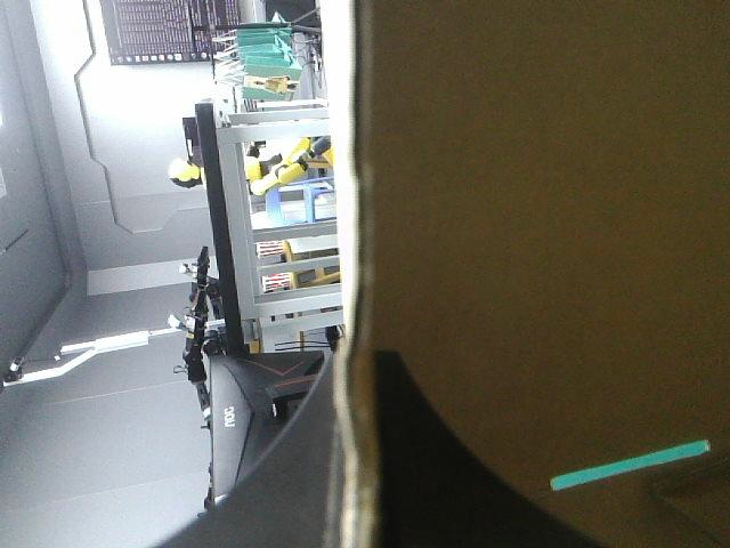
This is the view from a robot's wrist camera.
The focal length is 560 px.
Query: Looking at this photo, is pixel (191,437) farther from the camera than pixel (121,251)?
Result: No
Query: distance camera pixel (147,520)
Result: Approximately 10.1ft
Query: More than 8ft between the camera and pixel (152,492)?
Result: Yes
Query: Let me check the distance from pixel (102,467) to pixel (152,492).
Result: Approximately 1.4ft
Query: quick q: pixel (102,467) under 20ft from the cam?
Result: Yes
Query: Please verify whether the lens is less than 10ft from pixel (43,138).
Result: No
